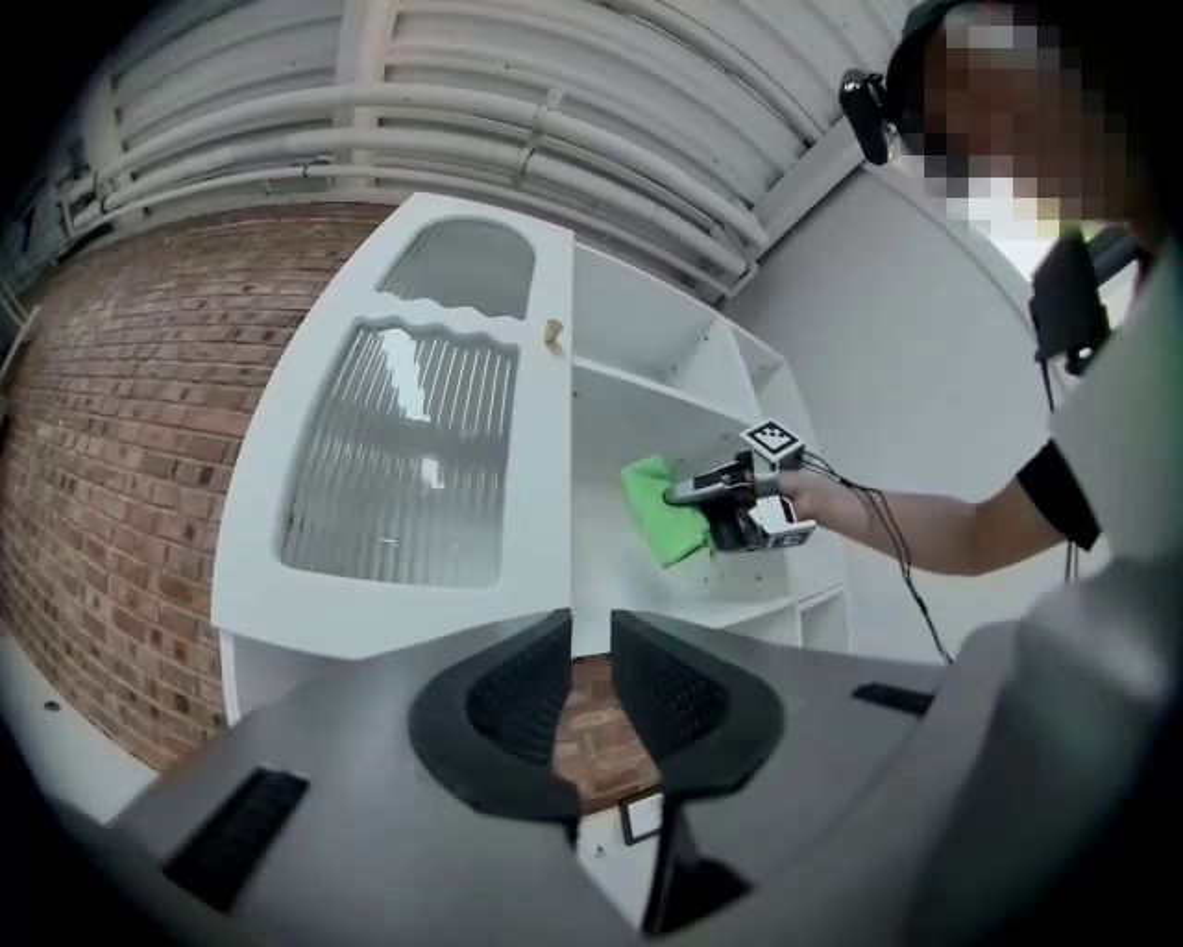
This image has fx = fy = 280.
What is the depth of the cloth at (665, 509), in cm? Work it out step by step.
Real span ≈ 14.7 cm
Opposite edges: (640, 460), (689, 555)
Apparent span = sqrt((689 - 640)^2 + (555 - 460)^2) = 107 px
Depth = focal length * real span / apparent span = 280 * 14.7 / 107 = 38.5 cm
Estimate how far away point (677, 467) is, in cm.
65.1
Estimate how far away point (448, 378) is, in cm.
24.7
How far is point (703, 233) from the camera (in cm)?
87.8
